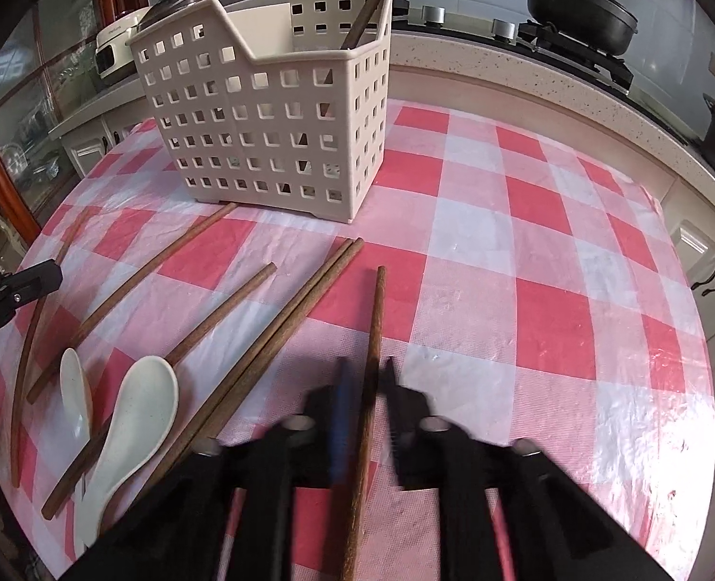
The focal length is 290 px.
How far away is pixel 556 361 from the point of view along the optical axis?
0.424 ft

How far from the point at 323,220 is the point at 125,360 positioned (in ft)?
0.516

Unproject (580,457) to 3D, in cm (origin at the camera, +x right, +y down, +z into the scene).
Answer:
(11.2, 8.4, 9.9)

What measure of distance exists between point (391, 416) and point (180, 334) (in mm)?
127

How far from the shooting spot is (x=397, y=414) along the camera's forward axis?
8.5 centimetres

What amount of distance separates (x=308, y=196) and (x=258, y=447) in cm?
14.6

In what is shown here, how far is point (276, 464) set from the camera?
0.061m

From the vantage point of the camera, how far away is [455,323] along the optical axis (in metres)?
0.145

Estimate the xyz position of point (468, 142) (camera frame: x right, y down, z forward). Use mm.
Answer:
(110, -149, 254)

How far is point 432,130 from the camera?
0.266 meters

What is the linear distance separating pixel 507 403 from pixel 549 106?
336 mm

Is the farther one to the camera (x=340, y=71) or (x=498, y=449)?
(x=340, y=71)

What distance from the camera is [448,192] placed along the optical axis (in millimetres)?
205

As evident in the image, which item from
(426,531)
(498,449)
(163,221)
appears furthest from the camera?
(163,221)

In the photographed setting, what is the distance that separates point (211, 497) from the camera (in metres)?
0.050

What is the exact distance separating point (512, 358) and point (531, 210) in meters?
0.130

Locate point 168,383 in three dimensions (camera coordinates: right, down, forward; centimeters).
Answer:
(-8.7, 4.2, 11.1)

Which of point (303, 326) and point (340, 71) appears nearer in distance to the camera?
point (340, 71)

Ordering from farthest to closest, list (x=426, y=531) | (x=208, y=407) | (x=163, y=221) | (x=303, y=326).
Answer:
(x=163, y=221)
(x=303, y=326)
(x=208, y=407)
(x=426, y=531)

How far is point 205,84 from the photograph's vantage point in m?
0.117

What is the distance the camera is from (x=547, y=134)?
27.6cm

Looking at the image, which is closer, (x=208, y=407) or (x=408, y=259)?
(x=208, y=407)

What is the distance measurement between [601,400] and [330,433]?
0.490 ft
